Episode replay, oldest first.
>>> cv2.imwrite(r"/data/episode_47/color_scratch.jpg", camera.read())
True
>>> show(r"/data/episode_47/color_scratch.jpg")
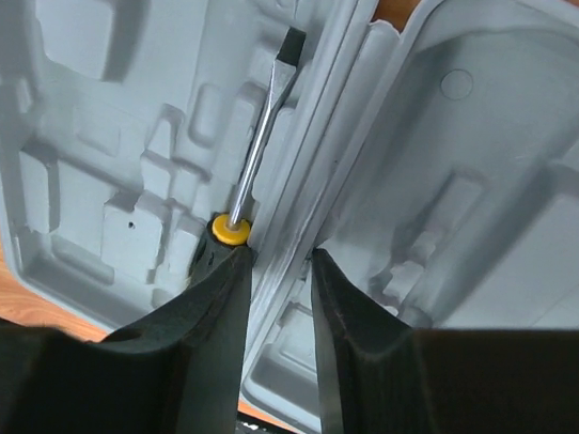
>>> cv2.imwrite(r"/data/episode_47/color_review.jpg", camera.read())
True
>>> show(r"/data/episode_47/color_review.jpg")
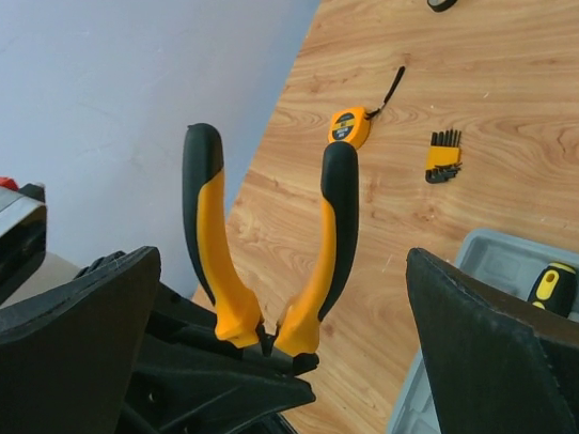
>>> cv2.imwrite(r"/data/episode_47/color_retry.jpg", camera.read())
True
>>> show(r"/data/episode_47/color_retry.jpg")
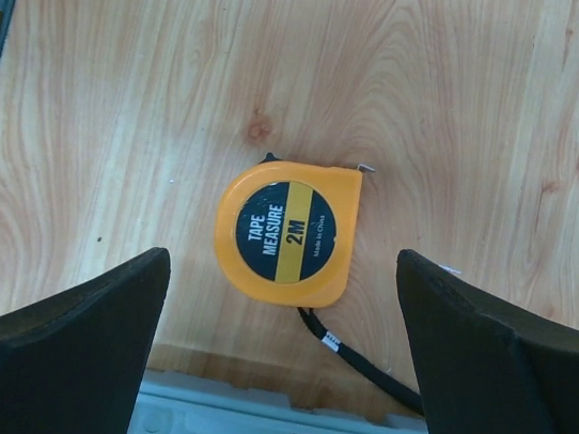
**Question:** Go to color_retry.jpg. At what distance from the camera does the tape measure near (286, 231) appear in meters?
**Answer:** 0.166 m

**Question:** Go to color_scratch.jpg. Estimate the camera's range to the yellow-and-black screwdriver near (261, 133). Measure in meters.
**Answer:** 0.134 m

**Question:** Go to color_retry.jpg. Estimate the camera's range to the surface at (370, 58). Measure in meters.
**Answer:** 0.188 m

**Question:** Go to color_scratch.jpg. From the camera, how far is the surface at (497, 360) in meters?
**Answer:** 0.032 m

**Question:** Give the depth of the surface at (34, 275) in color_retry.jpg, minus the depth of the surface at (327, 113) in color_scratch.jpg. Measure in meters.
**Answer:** 0.065 m

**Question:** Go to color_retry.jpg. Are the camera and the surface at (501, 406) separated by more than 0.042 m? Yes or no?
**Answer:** yes

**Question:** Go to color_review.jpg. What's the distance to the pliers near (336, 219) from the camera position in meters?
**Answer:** 0.146 m

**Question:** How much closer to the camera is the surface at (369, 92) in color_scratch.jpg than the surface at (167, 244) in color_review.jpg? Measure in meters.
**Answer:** 0.652 m

